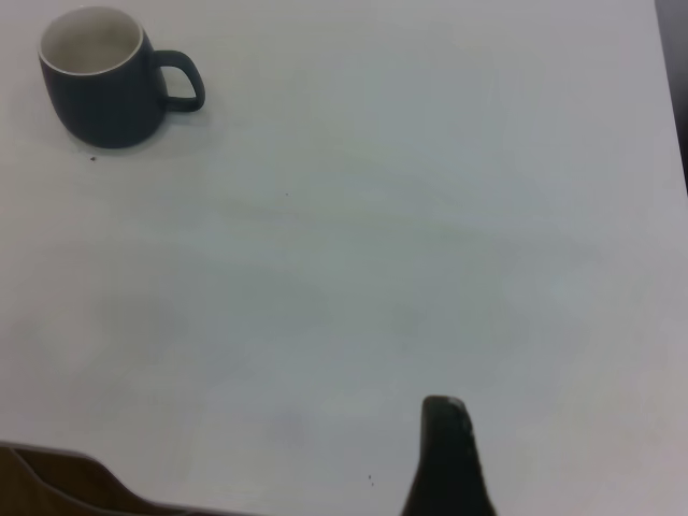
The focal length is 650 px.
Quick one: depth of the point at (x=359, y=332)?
Roughly 19.8 inches.
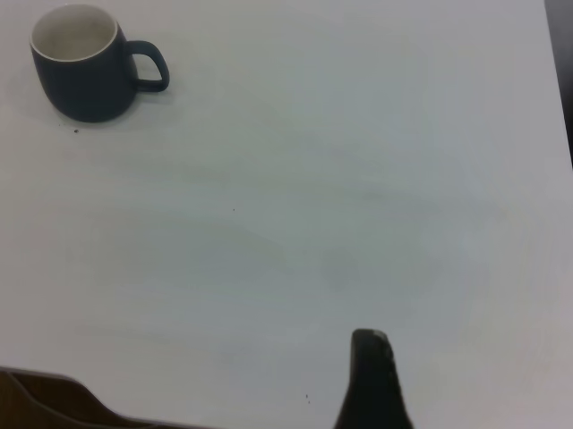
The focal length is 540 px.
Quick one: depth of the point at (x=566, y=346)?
Roughly 18.9 inches.
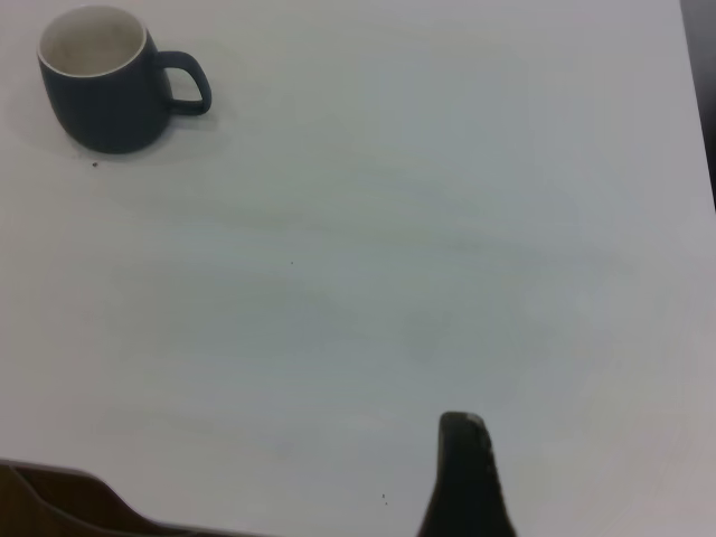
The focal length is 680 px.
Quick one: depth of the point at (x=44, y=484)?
Roughly 17.7 inches.
